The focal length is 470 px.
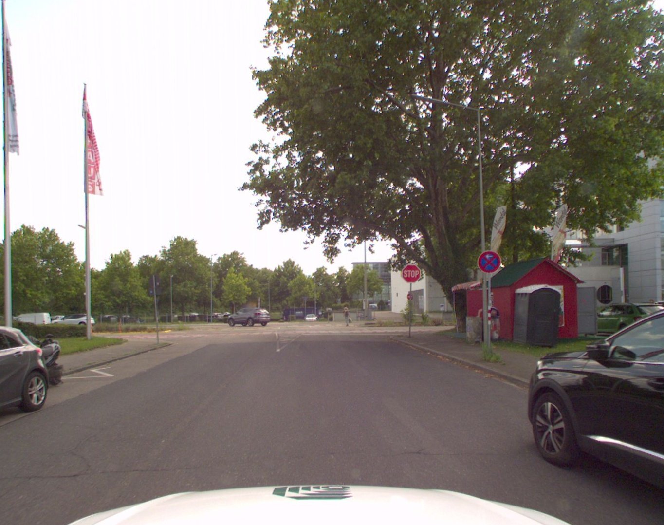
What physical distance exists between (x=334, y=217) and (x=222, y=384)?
18.9 meters

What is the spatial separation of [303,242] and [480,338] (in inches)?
560

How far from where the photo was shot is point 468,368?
11918mm

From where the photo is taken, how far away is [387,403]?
739 cm

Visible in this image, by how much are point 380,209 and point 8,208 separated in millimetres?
18526

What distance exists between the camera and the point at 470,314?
66.6ft

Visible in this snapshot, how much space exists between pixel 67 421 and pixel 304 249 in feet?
75.9

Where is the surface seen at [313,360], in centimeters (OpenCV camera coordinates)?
(-55, 277, 1329)

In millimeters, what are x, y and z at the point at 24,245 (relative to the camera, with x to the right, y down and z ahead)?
(-45770, -2439, 68023)

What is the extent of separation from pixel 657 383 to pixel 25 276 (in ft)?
274

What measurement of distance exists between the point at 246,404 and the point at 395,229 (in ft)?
71.7

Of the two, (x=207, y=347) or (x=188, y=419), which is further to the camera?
(x=207, y=347)

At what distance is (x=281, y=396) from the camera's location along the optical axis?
7.87 meters

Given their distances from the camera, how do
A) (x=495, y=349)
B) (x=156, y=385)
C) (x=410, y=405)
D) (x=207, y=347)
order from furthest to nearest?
1. (x=207, y=347)
2. (x=495, y=349)
3. (x=156, y=385)
4. (x=410, y=405)

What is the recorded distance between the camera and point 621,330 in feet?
13.2

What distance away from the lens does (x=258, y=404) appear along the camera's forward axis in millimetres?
7193

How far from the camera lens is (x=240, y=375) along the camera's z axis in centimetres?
1032

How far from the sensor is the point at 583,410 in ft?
13.5

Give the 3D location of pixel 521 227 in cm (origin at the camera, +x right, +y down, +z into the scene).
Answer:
(971, -172, 2529)

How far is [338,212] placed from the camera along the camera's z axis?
23347mm

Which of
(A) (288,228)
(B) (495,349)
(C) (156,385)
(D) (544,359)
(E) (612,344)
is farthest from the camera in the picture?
(A) (288,228)

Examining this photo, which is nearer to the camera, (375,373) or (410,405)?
(410,405)

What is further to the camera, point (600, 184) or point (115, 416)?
point (600, 184)
